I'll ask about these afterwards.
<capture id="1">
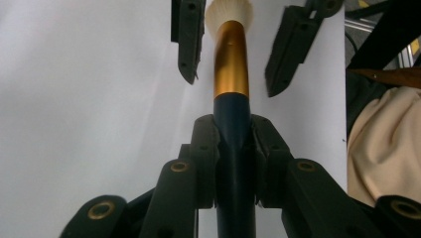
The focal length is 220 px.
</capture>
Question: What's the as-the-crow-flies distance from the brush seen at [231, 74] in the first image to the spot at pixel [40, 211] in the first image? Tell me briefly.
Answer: Looks like 13.8 centimetres.

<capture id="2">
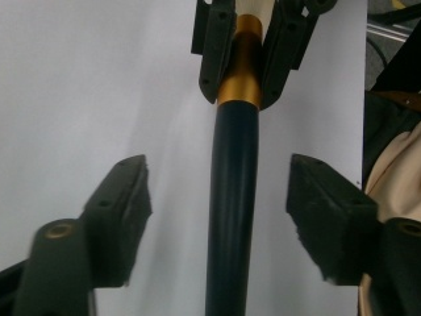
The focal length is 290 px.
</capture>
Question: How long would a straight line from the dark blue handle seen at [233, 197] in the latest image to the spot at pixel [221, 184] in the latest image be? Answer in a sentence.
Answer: I get 1.2 centimetres.

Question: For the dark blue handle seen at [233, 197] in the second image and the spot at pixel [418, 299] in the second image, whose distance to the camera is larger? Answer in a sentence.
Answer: That would be the dark blue handle seen at [233, 197] in the second image.

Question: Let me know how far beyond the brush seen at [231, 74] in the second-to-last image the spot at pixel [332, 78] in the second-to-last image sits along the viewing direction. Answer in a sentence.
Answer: My estimate is 9.5 centimetres.

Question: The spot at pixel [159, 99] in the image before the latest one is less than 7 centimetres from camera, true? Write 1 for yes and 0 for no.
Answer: 0

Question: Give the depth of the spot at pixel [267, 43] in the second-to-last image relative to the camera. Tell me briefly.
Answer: Roughly 19.5 centimetres from the viewpoint.

